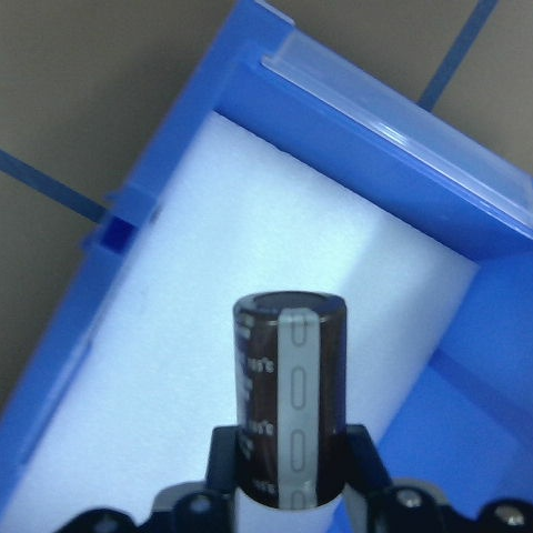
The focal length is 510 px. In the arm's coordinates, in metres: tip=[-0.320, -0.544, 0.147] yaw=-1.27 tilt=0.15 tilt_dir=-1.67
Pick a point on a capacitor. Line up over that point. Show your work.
Capacitor: at (290, 332)
Going straight down, the gripper lands at: (289, 455)
Error right in the picture ≈ -0.005 m
Error up in the picture ≈ 0.048 m
Picture right, in the arm's axes = (cos(yaw), sin(yaw)) = (cos(-1.27), sin(-1.27)) = (0.296, -0.955)
Picture up, in the arm's axes = (-sin(yaw), cos(yaw)) = (0.955, 0.296)
Move = error right × picture right + error up × picture up = -0.005 × (0.296, -0.955) + 0.048 × (0.955, 0.296) = (0.044, 0.019) m
Goal = tip + move = (-0.320, -0.544) + (0.044, 0.019) = (-0.276, -0.525) m
Distance to move = √(0.044² + 0.019²) = 0.048 m
Lined up before moving (within 0.02 m)? 0.048 ≥ 0.02, so no
